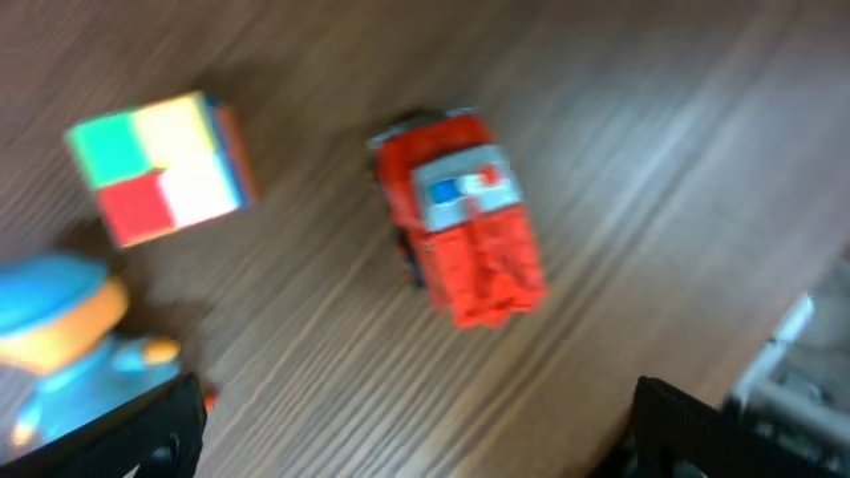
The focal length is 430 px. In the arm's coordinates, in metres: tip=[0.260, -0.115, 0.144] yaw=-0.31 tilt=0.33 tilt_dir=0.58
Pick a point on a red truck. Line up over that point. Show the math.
Red truck: pixel (464, 239)
Spot straight below the gripper: (364, 252)
Error right in the image ≈ 0.038 m
Error up in the image ≈ 0.017 m
Image right, in the arm's axes = (cos(yaw), sin(yaw)) = (cos(-0.31), sin(-0.31)) = (0.952, -0.305)
Image up, in the arm's axes = (-sin(yaw), cos(yaw)) = (0.305, 0.952)
Move = error right × image right + error up × image up = 0.038 × (0.952, -0.305) + 0.017 × (0.305, 0.952) = (0.041, 0.005) m
New position = tip + move = (0.260, -0.115) + (0.041, 0.005) = (0.301, -0.110) m
Length of the move = √(0.041² + 0.005²) = 0.041 m
Lined up before the move (within 0.02 m)? 0.041 ≥ 0.02, so no
